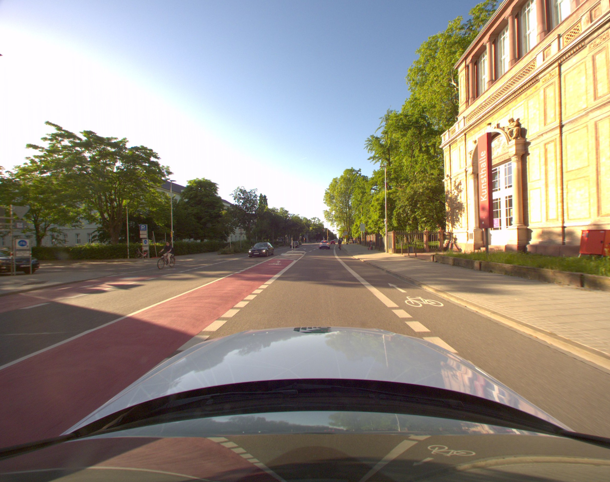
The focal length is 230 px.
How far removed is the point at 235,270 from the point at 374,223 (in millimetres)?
17519

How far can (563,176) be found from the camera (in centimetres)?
1080

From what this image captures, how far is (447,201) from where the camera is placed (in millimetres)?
20472

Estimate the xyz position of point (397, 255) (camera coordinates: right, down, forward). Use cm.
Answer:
(684, 125, 1779)

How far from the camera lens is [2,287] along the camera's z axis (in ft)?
30.1

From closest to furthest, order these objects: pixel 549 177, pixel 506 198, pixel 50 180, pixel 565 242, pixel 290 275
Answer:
pixel 290 275 < pixel 565 242 < pixel 549 177 < pixel 506 198 < pixel 50 180

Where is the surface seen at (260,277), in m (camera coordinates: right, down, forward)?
(-1.99, 1.52, 9.26)

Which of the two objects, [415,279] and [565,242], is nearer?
[415,279]

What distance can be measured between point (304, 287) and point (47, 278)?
549 inches

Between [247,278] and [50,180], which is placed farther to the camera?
[50,180]

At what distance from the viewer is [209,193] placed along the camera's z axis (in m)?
42.2

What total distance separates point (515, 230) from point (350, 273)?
10456 millimetres

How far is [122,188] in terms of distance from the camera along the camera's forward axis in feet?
76.3

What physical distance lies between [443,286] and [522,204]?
10.6 m

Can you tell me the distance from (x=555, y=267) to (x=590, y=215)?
6.08 metres

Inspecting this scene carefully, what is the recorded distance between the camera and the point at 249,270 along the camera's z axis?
38.1 ft

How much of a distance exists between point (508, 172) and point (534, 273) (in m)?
10.4

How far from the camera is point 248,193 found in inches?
1512

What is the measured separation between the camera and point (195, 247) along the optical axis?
30.9m

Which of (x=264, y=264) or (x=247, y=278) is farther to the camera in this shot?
(x=264, y=264)

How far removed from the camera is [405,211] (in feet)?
76.8

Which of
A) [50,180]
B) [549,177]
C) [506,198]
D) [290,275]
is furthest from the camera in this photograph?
[50,180]

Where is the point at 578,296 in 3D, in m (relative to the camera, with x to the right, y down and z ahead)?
(5.95, 1.23, 5.04)
